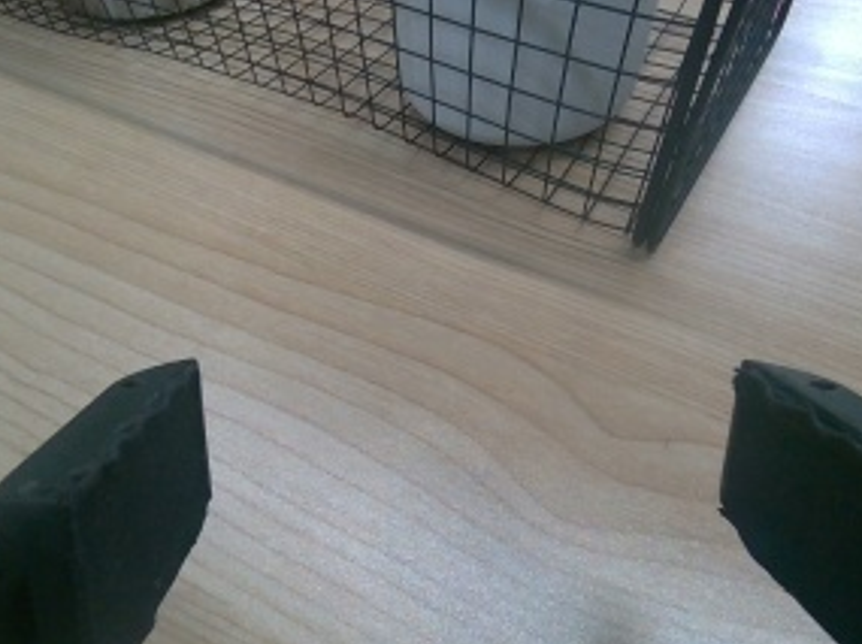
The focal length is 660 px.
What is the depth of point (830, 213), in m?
0.195
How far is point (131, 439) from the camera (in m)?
0.073
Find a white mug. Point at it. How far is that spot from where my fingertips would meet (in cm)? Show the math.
Where the fingertips would meet: at (459, 394), depth ≈ 11.2 cm
White mug: at (524, 61), depth ≈ 18.8 cm
Forward = object depth − fingertip depth = 18.8 − 11.2 = 7.6 cm
Right of the fingertips ≈ 2.5 cm
Down from the fingertips ≈ -9.1 cm
Straight-line distance = √(forward² + right² + down²) = √(7.6² + 2.5² + (-9.1)²) = 12.1 cm
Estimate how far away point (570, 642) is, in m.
0.128
